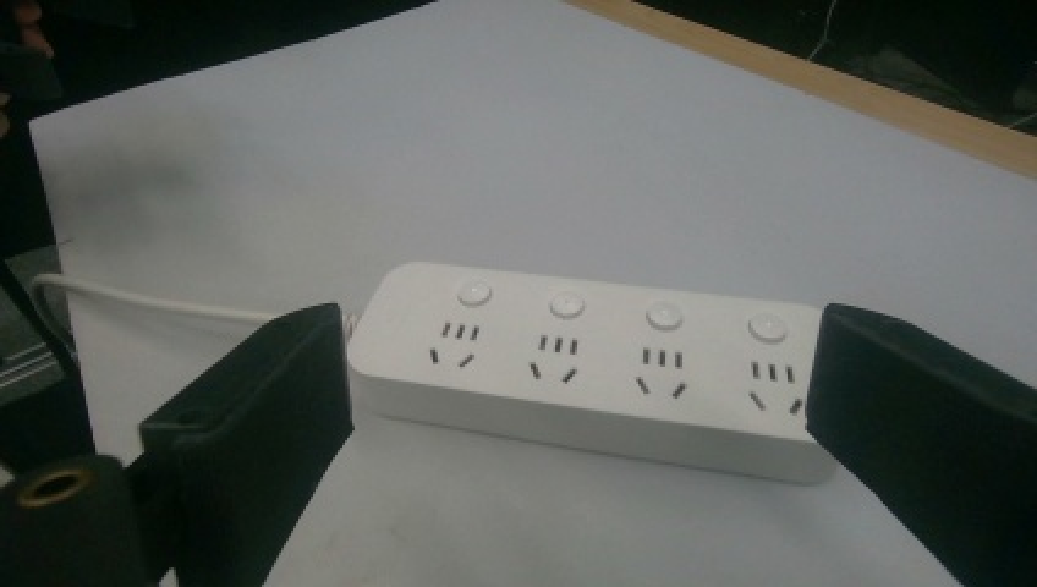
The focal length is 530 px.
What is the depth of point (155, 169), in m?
0.39
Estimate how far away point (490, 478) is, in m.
0.21
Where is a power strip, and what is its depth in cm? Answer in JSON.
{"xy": [585, 360], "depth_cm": 21.4}
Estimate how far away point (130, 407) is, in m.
0.24
